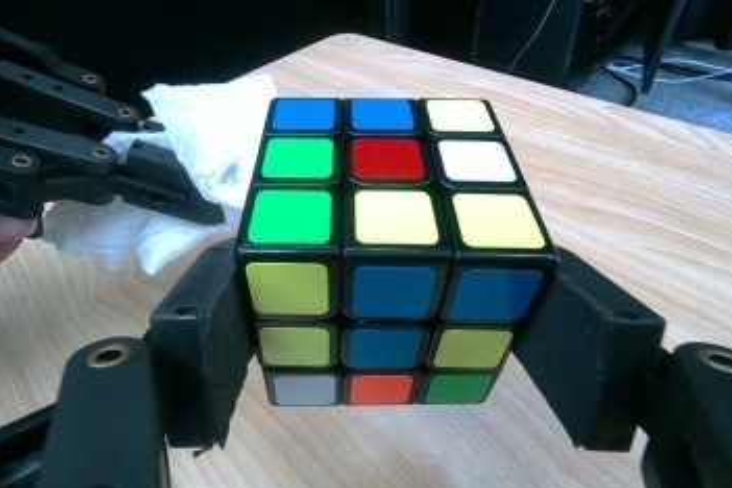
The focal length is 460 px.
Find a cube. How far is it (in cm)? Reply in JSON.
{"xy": [386, 251], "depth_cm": 7.0}
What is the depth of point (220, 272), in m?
0.072
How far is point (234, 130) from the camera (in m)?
0.156
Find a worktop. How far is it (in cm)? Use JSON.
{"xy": [626, 178], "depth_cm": 29.0}
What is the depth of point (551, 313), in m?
0.075
